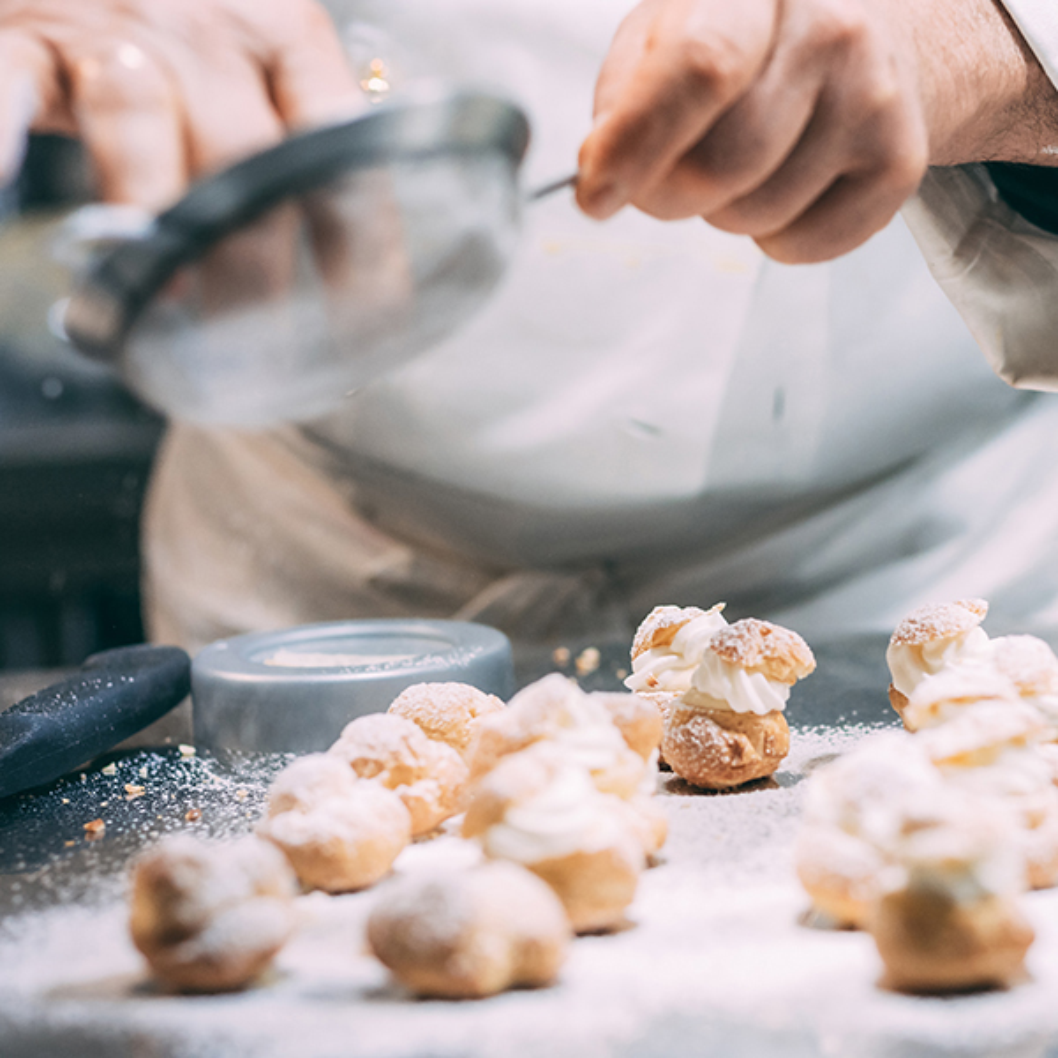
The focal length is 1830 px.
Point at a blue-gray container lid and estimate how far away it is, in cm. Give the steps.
Position in the image: (332, 678)
Edges: (194, 706), (508, 642)
Size in the image = √((508 - 194)² + (706 - 642)²) = 320 px
Real size ≈ 12.3 cm
Depth = focal length × real size / size in the image = 1830 × 12.3 / 320 = 70.3 cm
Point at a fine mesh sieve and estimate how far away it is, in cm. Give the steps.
Position in the image: (311, 261)
Edges: (96, 357), (522, 156)
Size in the image = √((522 - 96)² + (357 - 156)²) = 471 px
Real size ≈ 13.8 cm
Depth = focal length × real size / size in the image = 1830 × 13.8 / 471 = 53.6 cm
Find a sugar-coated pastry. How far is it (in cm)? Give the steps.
Position in the image: (469, 931)
Edges: (367, 933), (568, 930)
Size in the image = √((568 - 367)² + (933 - 930)²) = 201 px
Real size ≈ 5.2 cm
Depth = focal length × real size / size in the image = 1830 × 5.2 / 201 = 47.3 cm
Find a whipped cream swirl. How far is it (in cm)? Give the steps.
Position in the image: (556, 822)
Edges: (482, 847), (612, 801)
Size in the image = √((612 - 482)² + (847 - 801)²) = 138 px
Real size ≈ 3.9 cm
Depth = focal length × real size / size in the image = 1830 × 3.9 / 138 = 51.7 cm
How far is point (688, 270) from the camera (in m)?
0.915
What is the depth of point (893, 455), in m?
0.930
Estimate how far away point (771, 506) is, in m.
0.938
